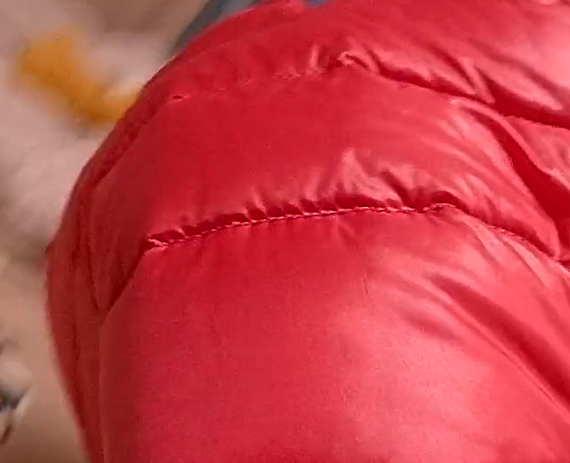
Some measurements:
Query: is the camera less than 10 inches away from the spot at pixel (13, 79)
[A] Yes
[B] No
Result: [B]
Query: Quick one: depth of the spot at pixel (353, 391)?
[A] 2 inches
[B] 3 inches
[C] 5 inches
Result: [B]
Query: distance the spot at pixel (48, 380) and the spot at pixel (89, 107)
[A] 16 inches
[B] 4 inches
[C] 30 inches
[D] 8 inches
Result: [A]
